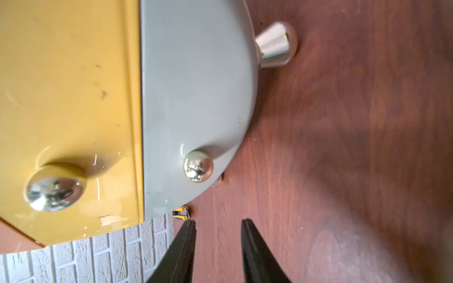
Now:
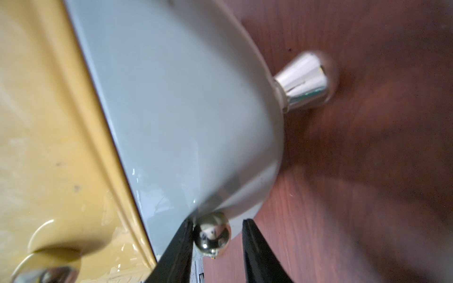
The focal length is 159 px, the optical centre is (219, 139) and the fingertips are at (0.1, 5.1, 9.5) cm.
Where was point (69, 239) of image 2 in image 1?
[80, 154]
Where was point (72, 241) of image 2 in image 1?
[82, 156]
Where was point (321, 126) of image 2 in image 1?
[281, 83]
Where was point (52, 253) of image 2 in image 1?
[63, 166]
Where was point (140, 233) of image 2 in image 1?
[138, 160]
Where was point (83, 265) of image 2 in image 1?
[87, 184]
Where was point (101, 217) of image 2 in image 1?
[114, 131]
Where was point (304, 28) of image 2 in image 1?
[272, 5]
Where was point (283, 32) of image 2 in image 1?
[257, 9]
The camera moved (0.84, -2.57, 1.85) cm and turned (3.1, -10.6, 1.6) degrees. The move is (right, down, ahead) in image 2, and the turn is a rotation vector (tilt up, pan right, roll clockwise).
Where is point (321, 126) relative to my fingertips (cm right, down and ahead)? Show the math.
Same point in image 1: (281, 83)
Lens distortion: small, but non-square pixels can throw off triangulation
Depth by eye ≈ 8.5 cm
Right of the camera = (x - centre x) × depth / focal length = (321 - 219) × 8.5 / 159 = 5.5 cm
Down from the camera = (y - centre y) × depth / focal length = (126 - 139) × 8.5 / 159 = -0.7 cm
From the fingertips = (right, down, depth) - fingertips = (5.5, -0.7, 8.5) - (0.1, 5.1, 9.5) = (5.4, -5.8, -1.0) cm
Is that point where the fingertips would close? no
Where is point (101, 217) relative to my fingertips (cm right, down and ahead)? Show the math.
Same point in image 1: (114, 131)
Lens distortion: small, but non-square pixels can throw off triangulation
Depth by eye ≈ 7.8 cm
Right of the camera ≈ -5.9 cm
Down from the camera ≈ 3.6 cm
From the fingertips = (right, down, depth) - fingertips = (-5.9, 3.6, 7.8) - (0.1, 5.1, 9.5) = (-6.0, -1.5, -1.7) cm
Is that point where the fingertips would close? no
